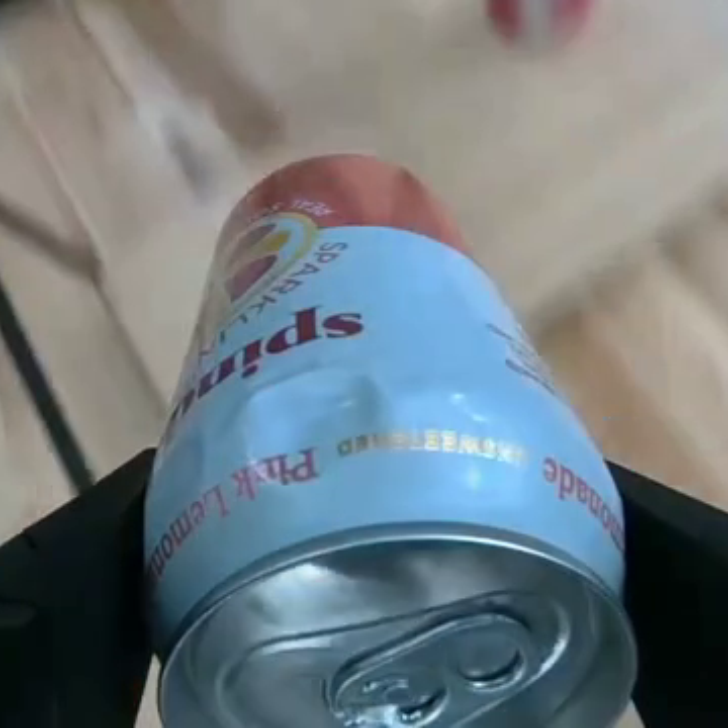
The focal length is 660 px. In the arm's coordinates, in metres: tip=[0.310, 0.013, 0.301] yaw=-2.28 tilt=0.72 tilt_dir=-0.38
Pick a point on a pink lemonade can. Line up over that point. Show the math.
Pink lemonade can: at (385, 466)
Spot straight below the gripper: (389, 475)
Error right in the image: about 0.007 m
Error up in the image: about -0.006 m
Image right, in the arm's axes = (cos(yaw), sin(yaw)) = (cos(-2.28), sin(-2.28)) = (-0.651, -0.759)
Image up, in the arm's axes = (-sin(yaw), cos(yaw)) = (0.759, -0.651)
Move = error right * image right + error up * image up = 0.007 * (-0.651, -0.759) + (-0.006) * (0.759, -0.651) = (-0.009, -0.001) m
Goal = tip + move = (0.310, 0.013) + (-0.009, -0.001) = (0.301, 0.012) m
Length of the move = sqrt((-0.009)^2 + (-0.001)^2) = 0.009 m
Lined up before moving (within 0.02 m)? 0.009 < 0.02, so yes
